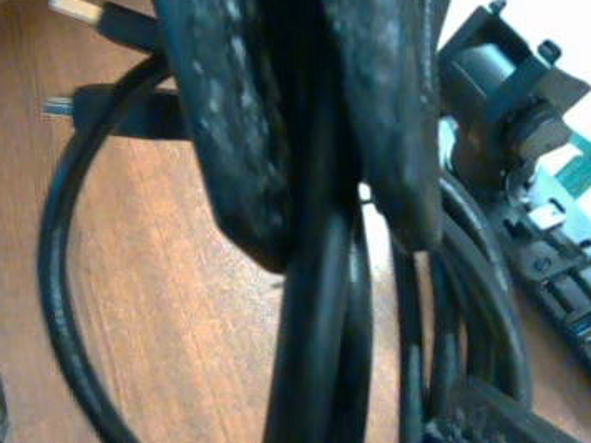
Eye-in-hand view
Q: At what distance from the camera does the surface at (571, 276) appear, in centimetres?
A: Its depth is about 42.2 centimeters.
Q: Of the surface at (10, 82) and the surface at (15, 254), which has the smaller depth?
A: The nearer one is the surface at (15, 254).
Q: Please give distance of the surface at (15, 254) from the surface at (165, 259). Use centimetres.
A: Straight line: 15.6 centimeters.
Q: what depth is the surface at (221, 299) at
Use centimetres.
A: Its depth is about 45.8 centimeters.
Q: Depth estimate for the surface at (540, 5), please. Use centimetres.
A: It's 33.6 centimeters away.
